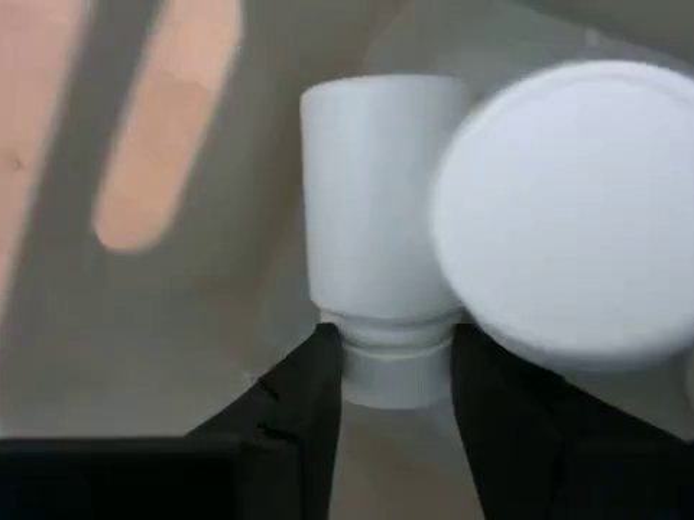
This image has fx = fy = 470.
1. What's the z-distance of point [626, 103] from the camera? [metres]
0.07
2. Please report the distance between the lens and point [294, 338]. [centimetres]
14
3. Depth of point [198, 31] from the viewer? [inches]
5
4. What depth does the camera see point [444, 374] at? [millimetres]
99
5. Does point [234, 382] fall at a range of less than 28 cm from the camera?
yes
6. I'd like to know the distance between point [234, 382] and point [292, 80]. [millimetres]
92
